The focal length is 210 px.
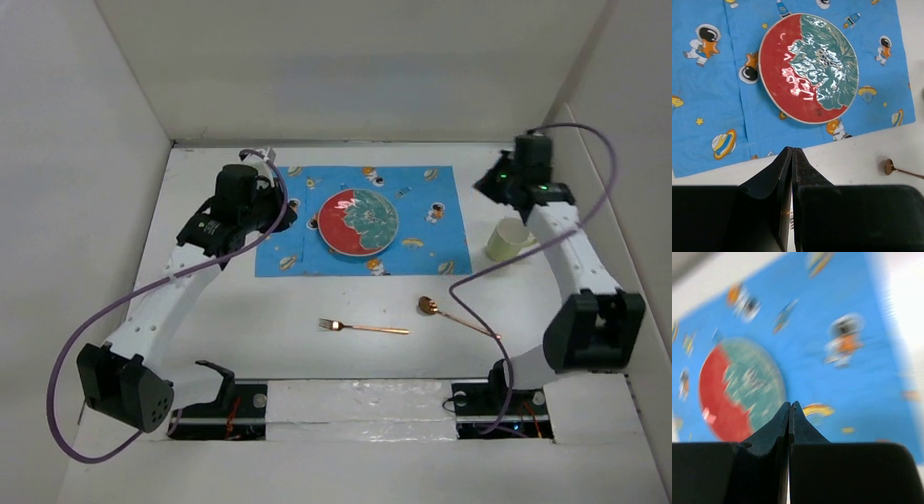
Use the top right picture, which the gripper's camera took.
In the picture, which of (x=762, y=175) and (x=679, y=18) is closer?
(x=762, y=175)

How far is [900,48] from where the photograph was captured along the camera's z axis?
531 millimetres

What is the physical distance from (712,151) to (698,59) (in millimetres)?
158

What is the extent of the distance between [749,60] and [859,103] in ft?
0.840

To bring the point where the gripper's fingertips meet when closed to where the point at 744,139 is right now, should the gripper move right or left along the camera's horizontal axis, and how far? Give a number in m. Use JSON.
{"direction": "left", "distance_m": 0.091}

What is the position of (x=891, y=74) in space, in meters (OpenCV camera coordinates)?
(0.236, -0.130, 0.513)

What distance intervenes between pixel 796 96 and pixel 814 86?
4.6 centimetres

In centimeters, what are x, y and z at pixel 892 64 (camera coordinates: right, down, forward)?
(23.8, -15.6, 51.6)

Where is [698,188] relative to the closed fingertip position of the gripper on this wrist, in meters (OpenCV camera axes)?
(-0.012, -0.008, -0.115)

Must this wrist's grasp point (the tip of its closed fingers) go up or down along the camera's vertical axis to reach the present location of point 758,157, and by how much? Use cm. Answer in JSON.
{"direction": "down", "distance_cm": 4.0}

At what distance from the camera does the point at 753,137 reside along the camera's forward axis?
14.68 inches

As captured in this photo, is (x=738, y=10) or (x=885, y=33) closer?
(x=738, y=10)

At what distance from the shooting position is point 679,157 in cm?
32.7

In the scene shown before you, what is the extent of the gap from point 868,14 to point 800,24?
203mm

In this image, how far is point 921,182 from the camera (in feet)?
1.761

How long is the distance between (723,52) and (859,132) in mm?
323

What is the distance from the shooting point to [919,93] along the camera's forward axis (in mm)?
553

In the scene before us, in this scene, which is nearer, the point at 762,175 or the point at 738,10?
the point at 762,175

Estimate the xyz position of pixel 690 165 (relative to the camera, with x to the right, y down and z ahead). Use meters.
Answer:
(-0.175, 0.064, 0.332)

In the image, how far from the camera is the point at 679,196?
0.033m

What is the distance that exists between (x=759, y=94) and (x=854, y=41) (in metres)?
0.261

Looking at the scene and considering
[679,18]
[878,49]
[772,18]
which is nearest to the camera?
[679,18]

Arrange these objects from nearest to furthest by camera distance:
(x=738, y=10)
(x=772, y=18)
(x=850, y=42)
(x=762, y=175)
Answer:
(x=762, y=175) < (x=738, y=10) < (x=772, y=18) < (x=850, y=42)

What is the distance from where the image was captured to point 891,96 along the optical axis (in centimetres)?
50.9

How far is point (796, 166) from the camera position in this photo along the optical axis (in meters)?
0.102

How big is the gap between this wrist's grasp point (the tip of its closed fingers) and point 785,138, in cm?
24.8

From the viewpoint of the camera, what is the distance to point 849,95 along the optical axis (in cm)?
43.4
